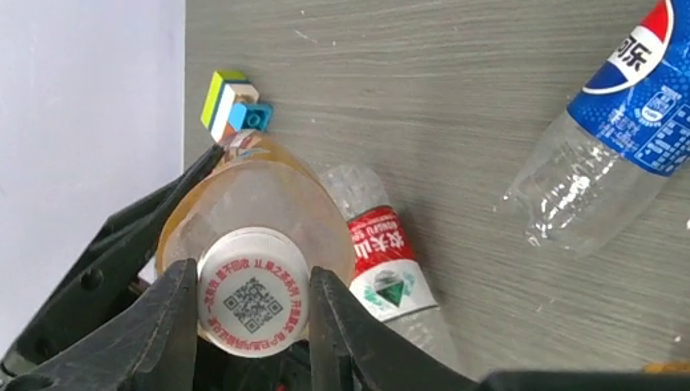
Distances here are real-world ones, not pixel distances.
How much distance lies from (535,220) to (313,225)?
0.18m

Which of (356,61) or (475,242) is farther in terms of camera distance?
(356,61)

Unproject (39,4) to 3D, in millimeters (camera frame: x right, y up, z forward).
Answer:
(-377, 236, 668)

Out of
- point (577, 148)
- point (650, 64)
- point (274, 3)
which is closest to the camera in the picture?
point (650, 64)

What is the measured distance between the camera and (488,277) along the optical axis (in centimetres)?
41.4

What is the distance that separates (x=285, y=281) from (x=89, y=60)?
692mm

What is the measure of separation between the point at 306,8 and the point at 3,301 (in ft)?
1.77

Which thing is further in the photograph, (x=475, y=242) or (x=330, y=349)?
(x=475, y=242)

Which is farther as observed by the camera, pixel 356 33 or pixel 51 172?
pixel 51 172

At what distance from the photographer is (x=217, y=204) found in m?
0.17

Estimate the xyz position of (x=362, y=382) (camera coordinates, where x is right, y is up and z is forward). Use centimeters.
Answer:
(0.2, -2.5, 7.8)

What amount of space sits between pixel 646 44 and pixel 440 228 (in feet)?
0.65

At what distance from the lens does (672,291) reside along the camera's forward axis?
1.081 feet

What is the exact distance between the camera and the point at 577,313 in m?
0.37

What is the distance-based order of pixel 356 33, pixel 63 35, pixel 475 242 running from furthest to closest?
pixel 63 35 → pixel 356 33 → pixel 475 242

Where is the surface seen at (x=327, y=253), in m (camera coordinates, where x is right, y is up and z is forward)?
(-0.006, -0.018, 0.177)

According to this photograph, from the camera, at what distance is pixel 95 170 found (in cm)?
75.2

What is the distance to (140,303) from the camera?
108 mm

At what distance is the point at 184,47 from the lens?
0.72m

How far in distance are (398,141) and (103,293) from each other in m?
0.29

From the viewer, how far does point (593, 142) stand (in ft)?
0.97

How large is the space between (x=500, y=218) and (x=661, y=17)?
0.16 metres

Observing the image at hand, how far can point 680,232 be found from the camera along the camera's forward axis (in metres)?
0.33
